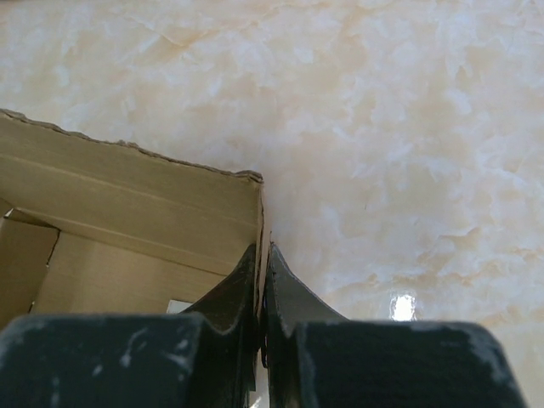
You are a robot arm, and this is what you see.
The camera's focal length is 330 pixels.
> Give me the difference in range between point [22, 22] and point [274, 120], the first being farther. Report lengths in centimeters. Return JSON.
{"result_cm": 5.9}
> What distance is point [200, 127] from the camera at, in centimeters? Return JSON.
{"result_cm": 28.1}
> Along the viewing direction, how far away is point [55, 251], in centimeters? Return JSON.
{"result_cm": 24.8}
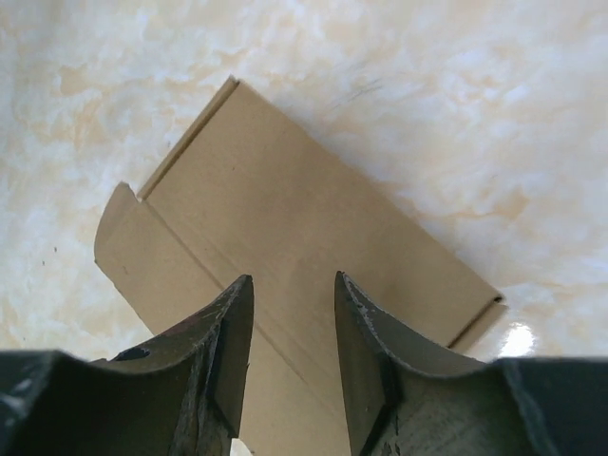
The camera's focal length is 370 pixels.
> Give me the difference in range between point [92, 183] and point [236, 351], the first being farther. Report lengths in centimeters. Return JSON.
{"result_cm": 19.5}
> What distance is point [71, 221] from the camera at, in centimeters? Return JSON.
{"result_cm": 29.7}
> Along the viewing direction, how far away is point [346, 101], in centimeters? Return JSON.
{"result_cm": 24.4}
